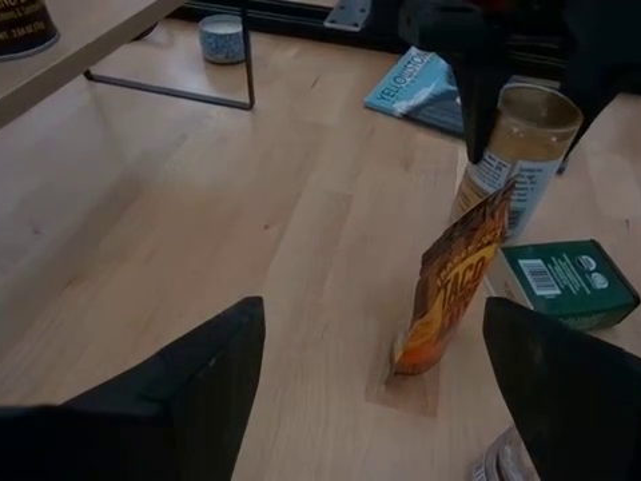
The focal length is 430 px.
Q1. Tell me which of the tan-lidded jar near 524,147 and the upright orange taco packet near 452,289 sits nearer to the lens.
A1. upright orange taco packet

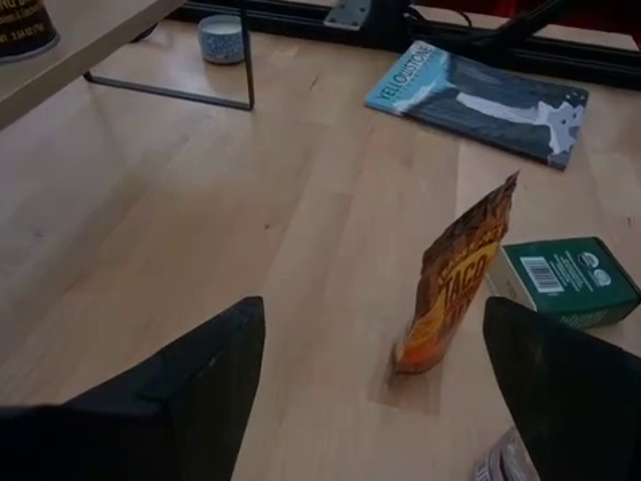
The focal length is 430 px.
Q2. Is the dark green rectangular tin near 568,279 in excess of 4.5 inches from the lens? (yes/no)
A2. Yes

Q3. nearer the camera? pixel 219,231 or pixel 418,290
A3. pixel 418,290

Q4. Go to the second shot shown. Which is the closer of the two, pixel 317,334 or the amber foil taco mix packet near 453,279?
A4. amber foil taco mix packet near 453,279

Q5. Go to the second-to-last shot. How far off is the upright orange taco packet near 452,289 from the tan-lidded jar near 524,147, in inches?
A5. 4.7

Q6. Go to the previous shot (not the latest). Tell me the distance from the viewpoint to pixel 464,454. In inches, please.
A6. 9.2

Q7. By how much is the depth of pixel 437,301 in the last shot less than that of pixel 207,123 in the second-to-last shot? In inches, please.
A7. 9.3

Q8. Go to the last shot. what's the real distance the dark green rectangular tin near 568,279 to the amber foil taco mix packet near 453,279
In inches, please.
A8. 5.0

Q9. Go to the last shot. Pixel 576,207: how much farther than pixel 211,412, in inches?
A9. 11.6

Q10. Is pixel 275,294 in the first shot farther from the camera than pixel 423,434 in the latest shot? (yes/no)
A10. Yes

